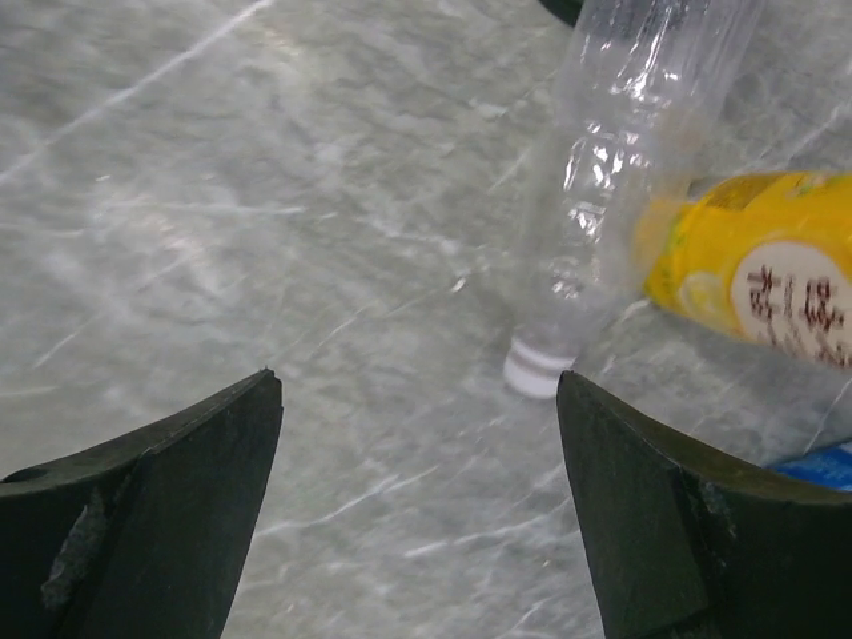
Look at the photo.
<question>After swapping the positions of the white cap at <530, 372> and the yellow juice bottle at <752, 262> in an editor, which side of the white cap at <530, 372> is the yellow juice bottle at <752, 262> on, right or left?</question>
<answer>left</answer>
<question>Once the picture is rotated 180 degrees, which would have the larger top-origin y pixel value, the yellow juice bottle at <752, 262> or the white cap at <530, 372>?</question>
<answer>the yellow juice bottle</answer>
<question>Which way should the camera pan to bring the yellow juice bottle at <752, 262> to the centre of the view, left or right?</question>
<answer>right</answer>
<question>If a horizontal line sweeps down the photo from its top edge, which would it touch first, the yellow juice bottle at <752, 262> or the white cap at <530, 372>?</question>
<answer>the yellow juice bottle</answer>
